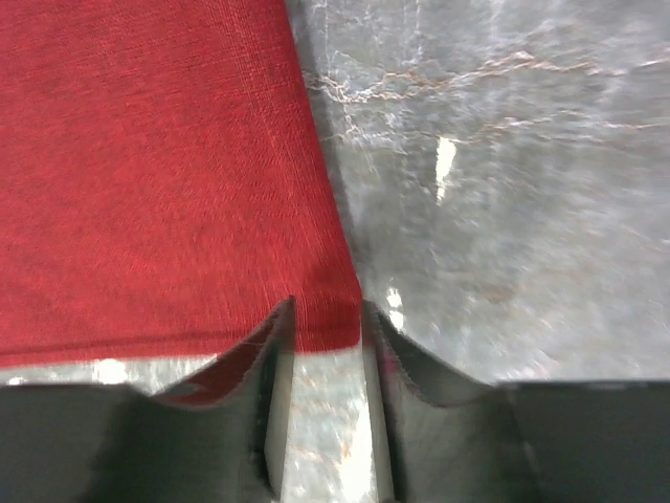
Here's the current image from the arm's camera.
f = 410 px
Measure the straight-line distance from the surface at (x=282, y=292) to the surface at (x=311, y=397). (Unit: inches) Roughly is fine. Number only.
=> 2
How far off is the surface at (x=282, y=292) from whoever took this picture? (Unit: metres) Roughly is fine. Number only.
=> 0.17
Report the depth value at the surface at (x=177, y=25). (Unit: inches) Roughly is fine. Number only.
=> 5
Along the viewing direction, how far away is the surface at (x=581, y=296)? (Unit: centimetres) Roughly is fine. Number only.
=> 16
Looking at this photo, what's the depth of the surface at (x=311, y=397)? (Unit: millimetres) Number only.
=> 194
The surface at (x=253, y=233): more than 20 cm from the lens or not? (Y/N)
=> N.
